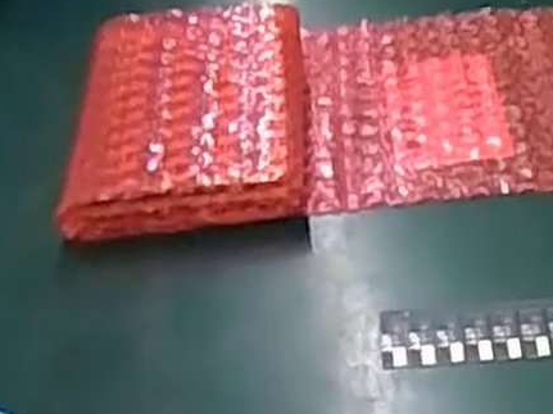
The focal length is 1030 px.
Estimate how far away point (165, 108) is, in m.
0.433
